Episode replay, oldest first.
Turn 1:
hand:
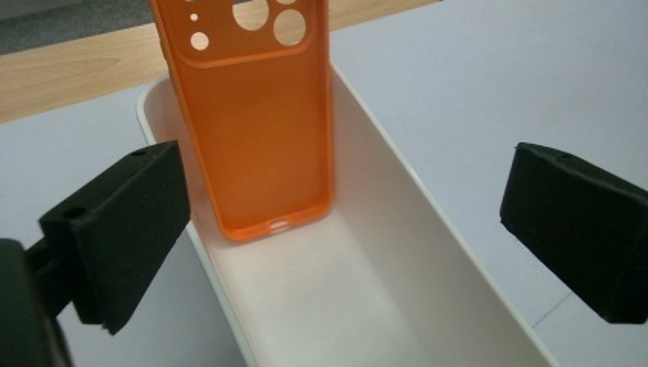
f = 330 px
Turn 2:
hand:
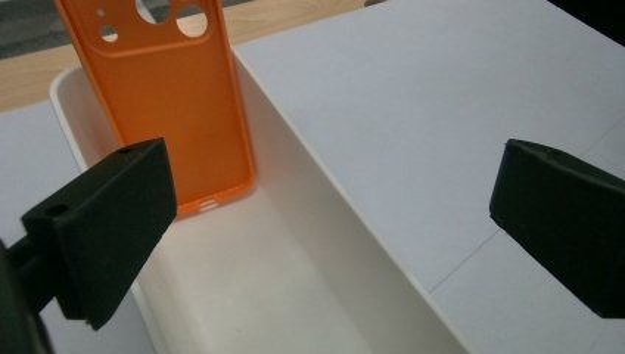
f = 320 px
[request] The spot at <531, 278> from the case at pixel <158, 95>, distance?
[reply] The Euclidean distance from the spot at <531, 278> to the case at pixel <158, 95> measures 29.2 cm.
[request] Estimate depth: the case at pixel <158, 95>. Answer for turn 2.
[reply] The case at pixel <158, 95> is at a depth of 18.6 cm.
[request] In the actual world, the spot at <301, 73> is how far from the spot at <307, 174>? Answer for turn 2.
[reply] The vector from the spot at <301, 73> to the spot at <307, 174> has a length of 19.2 cm.
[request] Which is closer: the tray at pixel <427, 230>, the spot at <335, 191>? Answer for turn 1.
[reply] Of the tray at pixel <427, 230> and the spot at <335, 191>, the lower depth value goes to the tray at pixel <427, 230>.
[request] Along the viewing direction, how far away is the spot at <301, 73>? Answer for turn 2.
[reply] Along the camera's viewing axis, the spot at <301, 73> is 33.0 cm out.
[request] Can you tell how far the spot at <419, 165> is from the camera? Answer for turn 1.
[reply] Seen from the camera, the spot at <419, 165> lies at a depth of 26.7 cm.
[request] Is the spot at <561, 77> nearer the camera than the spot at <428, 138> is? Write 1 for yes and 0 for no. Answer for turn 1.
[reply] 0
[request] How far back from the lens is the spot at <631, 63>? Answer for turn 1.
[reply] The spot at <631, 63> lies at roughly 38.3 cm from the camera.
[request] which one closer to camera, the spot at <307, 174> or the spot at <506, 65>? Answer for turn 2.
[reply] Checking the spot at <307, 174> against the spot at <506, 65>, the one with less depth is the spot at <307, 174>.
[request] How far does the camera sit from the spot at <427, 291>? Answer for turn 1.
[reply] The camera is separated from the spot at <427, 291> by 17.3 cm.
